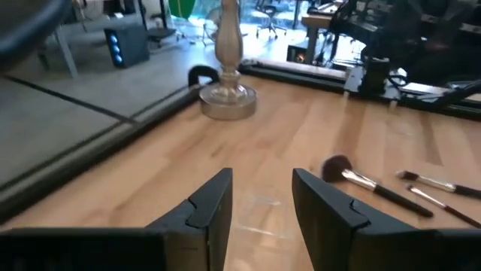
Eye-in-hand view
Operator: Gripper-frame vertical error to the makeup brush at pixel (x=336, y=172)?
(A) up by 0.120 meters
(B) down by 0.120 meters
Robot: B
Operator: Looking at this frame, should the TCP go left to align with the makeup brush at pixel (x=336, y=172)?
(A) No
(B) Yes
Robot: A
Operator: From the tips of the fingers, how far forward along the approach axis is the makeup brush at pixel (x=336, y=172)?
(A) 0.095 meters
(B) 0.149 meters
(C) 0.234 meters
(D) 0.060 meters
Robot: C
